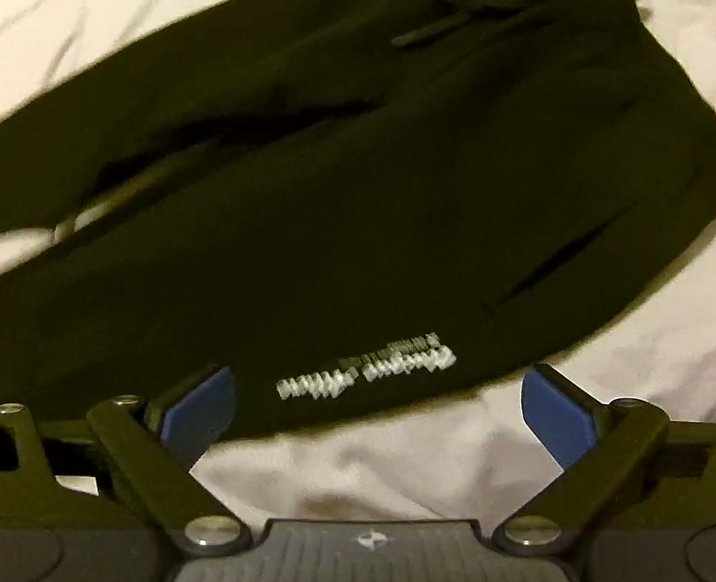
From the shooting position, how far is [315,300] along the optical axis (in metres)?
0.35

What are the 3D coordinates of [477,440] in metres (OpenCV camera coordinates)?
(0.073, 0.093, 0.320)

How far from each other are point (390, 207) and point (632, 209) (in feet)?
0.52

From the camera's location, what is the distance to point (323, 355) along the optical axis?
343mm

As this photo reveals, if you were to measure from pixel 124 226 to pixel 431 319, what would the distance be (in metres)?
0.25

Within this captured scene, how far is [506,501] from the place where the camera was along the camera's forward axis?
1.072ft

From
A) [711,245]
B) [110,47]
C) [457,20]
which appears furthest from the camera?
[110,47]

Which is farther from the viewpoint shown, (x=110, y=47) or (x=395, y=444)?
(x=110, y=47)

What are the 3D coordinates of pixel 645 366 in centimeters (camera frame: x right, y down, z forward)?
(17.7, 5.0, 29.9)

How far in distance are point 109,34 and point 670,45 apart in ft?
1.92

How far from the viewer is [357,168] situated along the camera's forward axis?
0.36 metres

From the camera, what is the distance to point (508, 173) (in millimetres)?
338

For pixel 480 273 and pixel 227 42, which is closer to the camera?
pixel 480 273

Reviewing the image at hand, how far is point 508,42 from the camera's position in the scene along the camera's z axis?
35.8 centimetres

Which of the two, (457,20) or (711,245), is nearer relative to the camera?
(711,245)

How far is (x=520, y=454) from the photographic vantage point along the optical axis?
0.32 m

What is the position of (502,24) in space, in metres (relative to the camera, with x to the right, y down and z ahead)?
(0.108, -0.201, 0.363)

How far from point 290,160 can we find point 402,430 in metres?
0.20

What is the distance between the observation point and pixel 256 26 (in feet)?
1.47

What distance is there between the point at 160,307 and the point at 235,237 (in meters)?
0.08

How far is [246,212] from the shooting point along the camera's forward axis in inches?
14.92

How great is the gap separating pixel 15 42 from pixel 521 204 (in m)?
0.71

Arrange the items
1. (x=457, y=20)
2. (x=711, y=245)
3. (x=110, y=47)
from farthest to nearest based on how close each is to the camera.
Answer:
(x=110, y=47) → (x=457, y=20) → (x=711, y=245)
